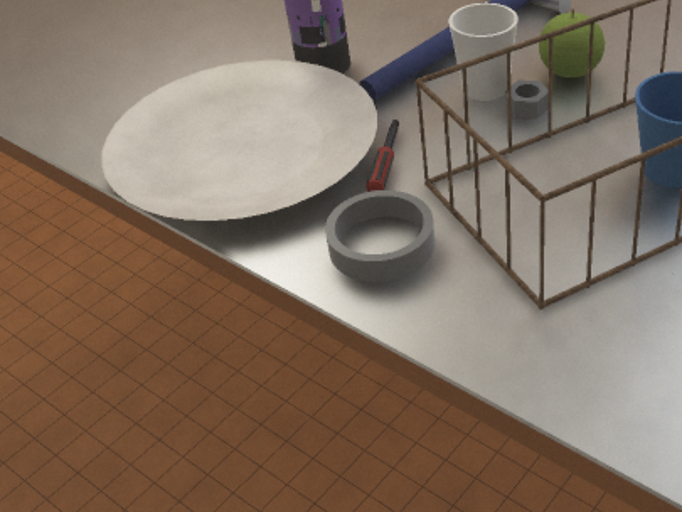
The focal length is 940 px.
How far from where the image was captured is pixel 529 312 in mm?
734

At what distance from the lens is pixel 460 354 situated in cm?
71.2

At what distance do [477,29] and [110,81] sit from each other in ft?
1.355

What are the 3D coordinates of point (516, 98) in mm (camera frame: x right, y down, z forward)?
(174, -157, 920)

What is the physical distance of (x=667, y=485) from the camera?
603 millimetres

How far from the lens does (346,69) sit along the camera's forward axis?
3.390ft

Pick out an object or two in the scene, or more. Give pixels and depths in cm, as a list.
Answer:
- nut (527, 98): 91.7 cm
- hammer (442, 44): 101.3 cm
- plate (239, 140): 95.3 cm

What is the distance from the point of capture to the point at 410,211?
825mm

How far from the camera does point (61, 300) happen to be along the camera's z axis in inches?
69.42

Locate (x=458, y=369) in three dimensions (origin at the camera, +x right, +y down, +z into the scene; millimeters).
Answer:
(89, 85, 701)

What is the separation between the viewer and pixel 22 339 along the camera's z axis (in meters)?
1.703

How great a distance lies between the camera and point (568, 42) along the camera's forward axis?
3.044 feet

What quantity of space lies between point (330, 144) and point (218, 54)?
245 millimetres
